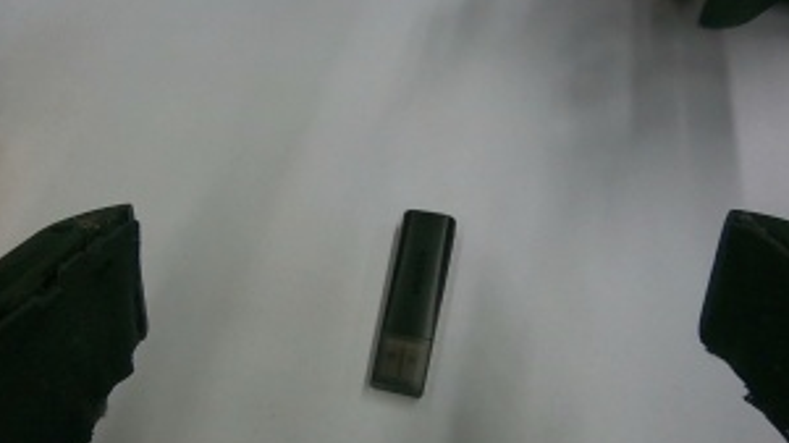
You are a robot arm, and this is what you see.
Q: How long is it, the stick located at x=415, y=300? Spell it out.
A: six centimetres
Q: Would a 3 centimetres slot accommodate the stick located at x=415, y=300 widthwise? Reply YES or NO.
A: YES
